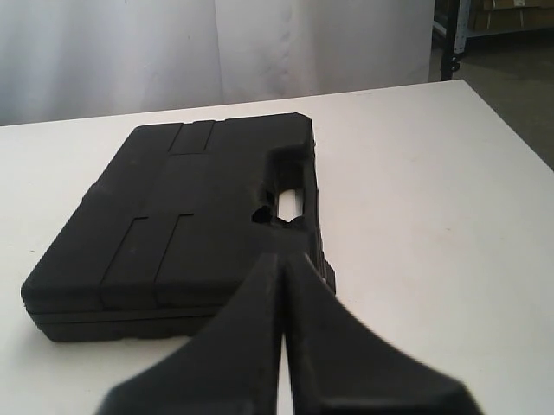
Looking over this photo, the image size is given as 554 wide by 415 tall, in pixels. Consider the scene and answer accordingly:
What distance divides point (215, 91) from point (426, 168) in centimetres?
46.3

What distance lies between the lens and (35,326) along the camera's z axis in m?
0.344

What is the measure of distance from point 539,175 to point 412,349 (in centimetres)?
26.1

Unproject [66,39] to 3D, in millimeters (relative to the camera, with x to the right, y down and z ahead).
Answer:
(-372, -267, 763)

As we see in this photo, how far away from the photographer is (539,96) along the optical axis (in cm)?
203.0

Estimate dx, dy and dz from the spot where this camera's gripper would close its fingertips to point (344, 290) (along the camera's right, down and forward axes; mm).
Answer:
(53, 48, 224)

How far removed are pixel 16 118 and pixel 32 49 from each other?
0.147m

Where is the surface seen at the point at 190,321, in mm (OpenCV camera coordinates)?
(-62, 94, 307)

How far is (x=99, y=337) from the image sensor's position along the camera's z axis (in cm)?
32.3

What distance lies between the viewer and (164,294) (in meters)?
0.295

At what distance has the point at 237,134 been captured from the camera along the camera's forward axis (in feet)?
1.534

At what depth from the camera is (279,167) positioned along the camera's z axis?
1.446ft

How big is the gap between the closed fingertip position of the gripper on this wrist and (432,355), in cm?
21.5

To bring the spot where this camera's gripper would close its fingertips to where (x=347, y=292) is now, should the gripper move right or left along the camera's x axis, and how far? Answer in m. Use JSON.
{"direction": "right", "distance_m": 0.056}

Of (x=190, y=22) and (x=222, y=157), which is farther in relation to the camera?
(x=190, y=22)

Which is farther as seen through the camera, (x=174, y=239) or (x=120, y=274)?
(x=174, y=239)

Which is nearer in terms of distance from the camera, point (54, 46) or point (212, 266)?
point (212, 266)

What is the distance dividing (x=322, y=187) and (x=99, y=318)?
254 millimetres

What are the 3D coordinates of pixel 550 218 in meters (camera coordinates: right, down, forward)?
(0.248, 0.026, 0.389)

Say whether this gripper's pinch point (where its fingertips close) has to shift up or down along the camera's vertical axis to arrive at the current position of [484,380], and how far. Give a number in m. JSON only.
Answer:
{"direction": "down", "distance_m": 0.088}

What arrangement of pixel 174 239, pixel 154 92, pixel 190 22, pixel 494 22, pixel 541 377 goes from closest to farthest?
pixel 541 377 < pixel 174 239 < pixel 190 22 < pixel 154 92 < pixel 494 22

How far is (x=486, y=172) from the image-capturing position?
1.494 ft

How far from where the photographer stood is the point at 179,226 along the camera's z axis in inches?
13.48

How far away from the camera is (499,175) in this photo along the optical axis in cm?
44.9

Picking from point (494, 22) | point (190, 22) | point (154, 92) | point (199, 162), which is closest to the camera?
point (199, 162)

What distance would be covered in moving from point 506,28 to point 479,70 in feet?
1.170

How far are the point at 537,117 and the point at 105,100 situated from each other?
1806 mm
